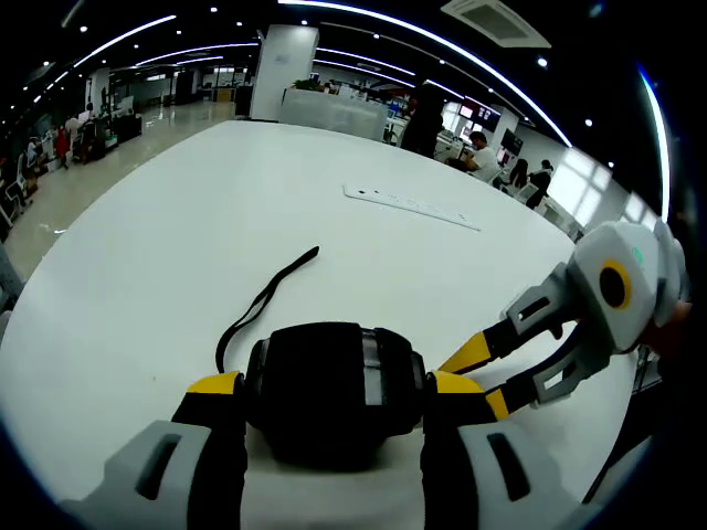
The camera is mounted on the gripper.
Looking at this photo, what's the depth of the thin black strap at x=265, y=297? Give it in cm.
18.7 centimeters or so.
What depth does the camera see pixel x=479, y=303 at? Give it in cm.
Depth: 25.4 centimeters.
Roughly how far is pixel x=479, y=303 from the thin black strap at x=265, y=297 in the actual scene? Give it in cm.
24.6 centimeters or so.
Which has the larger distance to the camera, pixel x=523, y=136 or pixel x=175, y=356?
The more distant is pixel x=523, y=136.
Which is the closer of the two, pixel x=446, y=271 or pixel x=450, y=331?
Going with pixel x=450, y=331.
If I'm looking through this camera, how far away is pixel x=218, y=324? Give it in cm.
It's roughly 15.8 centimeters from the lens.
